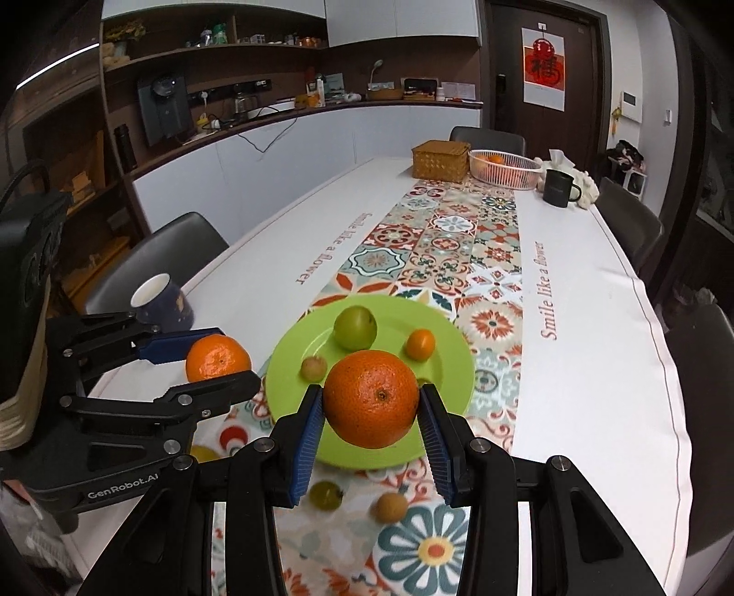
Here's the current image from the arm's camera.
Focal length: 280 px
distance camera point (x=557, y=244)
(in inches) 18.9 in
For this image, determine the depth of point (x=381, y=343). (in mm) 326 mm
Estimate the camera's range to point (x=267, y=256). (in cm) 51.3 cm
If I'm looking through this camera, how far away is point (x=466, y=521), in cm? 18.1 cm
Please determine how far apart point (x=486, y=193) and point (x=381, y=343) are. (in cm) 60.1 cm
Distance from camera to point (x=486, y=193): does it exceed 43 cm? yes
